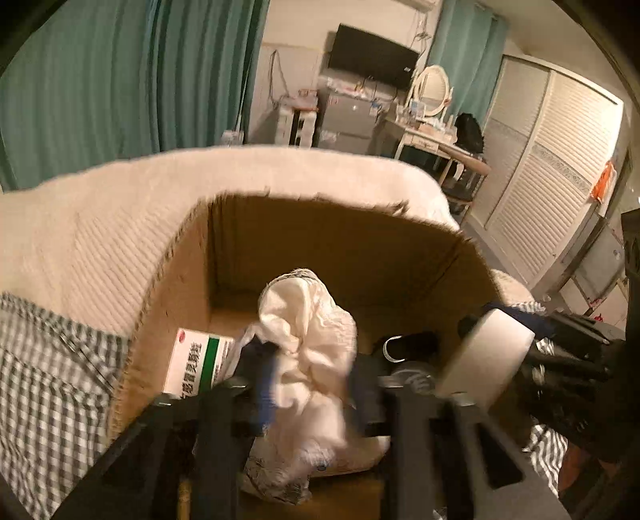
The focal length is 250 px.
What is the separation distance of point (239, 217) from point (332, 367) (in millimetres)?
159

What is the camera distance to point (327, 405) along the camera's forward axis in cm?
8.3

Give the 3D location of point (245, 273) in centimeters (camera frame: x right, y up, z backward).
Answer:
(-7.6, -0.6, -25.5)

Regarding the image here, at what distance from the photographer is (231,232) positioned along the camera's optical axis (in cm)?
21.5

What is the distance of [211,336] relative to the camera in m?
0.173

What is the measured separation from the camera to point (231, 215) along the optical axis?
20.2 centimetres

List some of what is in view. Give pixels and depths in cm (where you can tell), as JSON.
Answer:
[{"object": "open cardboard box", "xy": [320, 224], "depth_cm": 21.2}, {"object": "cream lace cloth", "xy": [308, 320]}]

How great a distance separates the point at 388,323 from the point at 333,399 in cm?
21.9

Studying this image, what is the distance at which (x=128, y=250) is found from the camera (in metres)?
0.266

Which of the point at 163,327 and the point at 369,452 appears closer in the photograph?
the point at 369,452

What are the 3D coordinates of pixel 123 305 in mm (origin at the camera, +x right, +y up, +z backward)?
(-235, -46, -228)

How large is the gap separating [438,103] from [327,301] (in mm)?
2163

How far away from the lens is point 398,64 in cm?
134.9

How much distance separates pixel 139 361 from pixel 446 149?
1.910 metres

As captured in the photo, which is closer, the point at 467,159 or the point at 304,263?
the point at 304,263

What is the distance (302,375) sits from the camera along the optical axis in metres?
0.093

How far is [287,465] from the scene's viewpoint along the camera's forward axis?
75 mm

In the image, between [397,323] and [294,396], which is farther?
[397,323]
